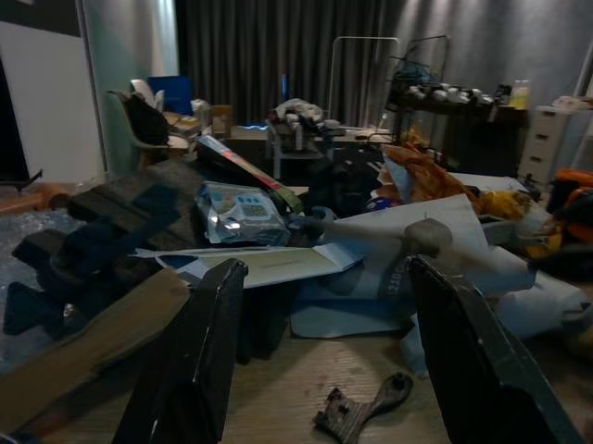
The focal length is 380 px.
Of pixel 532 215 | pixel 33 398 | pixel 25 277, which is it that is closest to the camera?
pixel 33 398

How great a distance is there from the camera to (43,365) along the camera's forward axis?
0.212 meters

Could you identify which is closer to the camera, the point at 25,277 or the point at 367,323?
the point at 25,277

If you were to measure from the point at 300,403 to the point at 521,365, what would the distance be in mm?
209

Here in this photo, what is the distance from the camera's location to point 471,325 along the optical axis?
0.075m

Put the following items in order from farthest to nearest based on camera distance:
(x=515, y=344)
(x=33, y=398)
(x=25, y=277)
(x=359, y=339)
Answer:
(x=359, y=339)
(x=25, y=277)
(x=33, y=398)
(x=515, y=344)

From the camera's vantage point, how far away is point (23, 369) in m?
0.212

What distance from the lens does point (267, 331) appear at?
0.283 metres

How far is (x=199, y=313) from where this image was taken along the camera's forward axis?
0.261ft

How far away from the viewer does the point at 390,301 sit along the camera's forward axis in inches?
12.87

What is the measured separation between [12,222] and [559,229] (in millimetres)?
597

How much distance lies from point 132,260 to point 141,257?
42 mm

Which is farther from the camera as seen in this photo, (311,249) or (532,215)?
(532,215)

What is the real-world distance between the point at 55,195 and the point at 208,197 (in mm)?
277

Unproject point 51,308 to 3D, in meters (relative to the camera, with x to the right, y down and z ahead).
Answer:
(-0.174, 0.063, 0.258)

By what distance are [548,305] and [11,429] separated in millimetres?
368

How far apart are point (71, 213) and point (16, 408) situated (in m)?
0.182

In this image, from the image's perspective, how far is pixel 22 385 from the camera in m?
0.206

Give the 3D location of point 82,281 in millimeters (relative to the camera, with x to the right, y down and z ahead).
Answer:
(-156, 45, 264)

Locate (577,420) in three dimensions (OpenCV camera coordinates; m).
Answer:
(0.178, 0.132, 0.244)

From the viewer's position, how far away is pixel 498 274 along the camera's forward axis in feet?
0.960

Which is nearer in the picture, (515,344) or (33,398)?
(515,344)

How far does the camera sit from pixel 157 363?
0.069 metres
